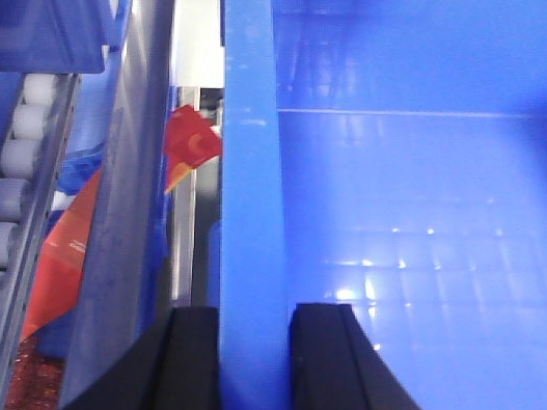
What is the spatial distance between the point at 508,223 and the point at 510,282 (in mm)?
39

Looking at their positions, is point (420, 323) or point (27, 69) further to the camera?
point (27, 69)

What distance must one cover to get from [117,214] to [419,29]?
0.210 m

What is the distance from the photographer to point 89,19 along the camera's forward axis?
0.393m

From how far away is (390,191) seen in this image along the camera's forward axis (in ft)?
1.061

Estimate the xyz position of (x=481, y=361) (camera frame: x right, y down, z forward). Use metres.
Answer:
(0.109, 0.082, 0.280)

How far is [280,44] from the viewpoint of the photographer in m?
0.306

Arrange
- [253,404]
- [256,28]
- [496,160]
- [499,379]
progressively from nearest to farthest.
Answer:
[253,404] → [256,28] → [499,379] → [496,160]

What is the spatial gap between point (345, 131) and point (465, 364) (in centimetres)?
15.6

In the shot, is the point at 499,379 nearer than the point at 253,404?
No

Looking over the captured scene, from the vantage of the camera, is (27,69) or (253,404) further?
(27,69)

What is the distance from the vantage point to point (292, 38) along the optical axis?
0.984 feet

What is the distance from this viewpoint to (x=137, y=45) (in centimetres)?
38.8

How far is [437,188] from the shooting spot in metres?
0.329

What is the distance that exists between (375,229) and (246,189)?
0.184m

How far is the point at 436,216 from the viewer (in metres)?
0.319

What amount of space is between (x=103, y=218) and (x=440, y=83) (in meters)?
0.230

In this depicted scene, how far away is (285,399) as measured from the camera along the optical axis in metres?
0.098

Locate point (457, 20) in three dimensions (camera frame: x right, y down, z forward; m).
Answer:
(0.100, -0.101, 0.284)

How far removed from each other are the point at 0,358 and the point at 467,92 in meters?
0.334

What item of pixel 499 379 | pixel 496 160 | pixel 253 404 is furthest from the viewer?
pixel 496 160

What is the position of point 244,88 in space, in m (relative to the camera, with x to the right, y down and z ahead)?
(-0.010, -0.039, 0.169)

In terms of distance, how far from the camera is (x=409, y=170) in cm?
33.2
